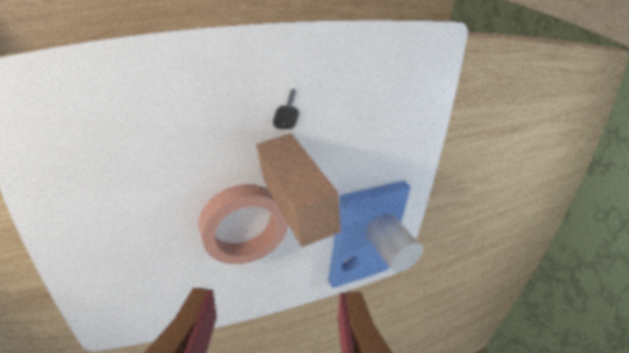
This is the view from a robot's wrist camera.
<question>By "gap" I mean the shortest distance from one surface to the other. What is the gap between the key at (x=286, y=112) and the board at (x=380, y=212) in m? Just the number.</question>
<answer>0.132</answer>
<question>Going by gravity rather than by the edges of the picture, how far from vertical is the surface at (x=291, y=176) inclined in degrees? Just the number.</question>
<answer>0</answer>
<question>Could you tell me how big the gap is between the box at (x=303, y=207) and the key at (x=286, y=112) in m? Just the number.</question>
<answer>0.005</answer>
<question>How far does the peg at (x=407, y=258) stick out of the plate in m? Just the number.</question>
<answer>0.068</answer>
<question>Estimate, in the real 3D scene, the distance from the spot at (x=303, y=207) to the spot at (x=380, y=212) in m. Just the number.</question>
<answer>0.230</answer>
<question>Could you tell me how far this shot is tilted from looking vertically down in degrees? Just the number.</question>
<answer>43</answer>
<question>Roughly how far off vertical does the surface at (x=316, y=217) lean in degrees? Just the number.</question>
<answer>90</answer>
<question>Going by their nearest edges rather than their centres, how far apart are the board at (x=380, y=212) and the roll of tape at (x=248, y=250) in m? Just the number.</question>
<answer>0.081</answer>
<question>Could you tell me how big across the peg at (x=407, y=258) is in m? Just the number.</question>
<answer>0.052</answer>
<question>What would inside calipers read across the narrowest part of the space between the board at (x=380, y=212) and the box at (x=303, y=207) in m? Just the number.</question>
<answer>0.083</answer>
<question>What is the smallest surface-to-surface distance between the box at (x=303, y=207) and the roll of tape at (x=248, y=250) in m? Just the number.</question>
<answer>0.007</answer>
